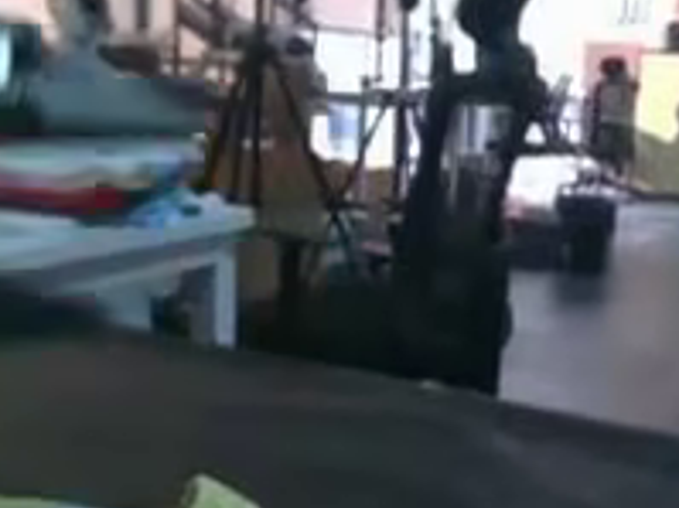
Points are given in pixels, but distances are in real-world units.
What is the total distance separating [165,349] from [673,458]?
1.153 feet

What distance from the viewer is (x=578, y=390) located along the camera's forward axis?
11.005 feet

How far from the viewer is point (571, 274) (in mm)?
5023

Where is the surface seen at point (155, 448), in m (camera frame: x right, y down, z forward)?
(-0.092, 0.101, 0.592)

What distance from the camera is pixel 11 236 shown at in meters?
1.181

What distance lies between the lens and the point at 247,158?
3.515 metres

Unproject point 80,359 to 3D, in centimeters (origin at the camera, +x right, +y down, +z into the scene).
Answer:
(-16.2, 6.8, 74.0)

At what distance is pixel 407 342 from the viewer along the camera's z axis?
2.061 m

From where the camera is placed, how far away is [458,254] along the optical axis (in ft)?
7.024

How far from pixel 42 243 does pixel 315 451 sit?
66.9 cm

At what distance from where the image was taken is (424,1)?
397.1cm

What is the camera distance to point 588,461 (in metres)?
0.578

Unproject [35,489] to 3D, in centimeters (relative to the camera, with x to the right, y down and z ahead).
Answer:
(-13.8, 10.9, 53.8)

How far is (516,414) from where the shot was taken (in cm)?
65.2
